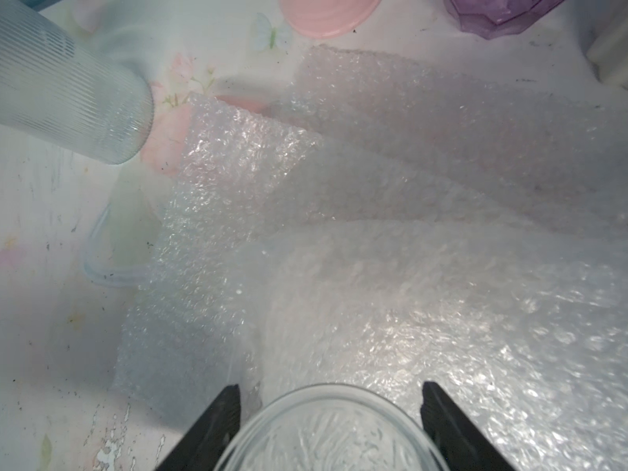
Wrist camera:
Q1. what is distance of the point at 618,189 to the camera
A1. approximately 5.9 inches

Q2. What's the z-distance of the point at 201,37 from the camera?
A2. approximately 10.3 inches

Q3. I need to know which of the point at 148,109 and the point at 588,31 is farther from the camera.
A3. the point at 148,109

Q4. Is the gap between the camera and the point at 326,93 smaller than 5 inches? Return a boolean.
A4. false

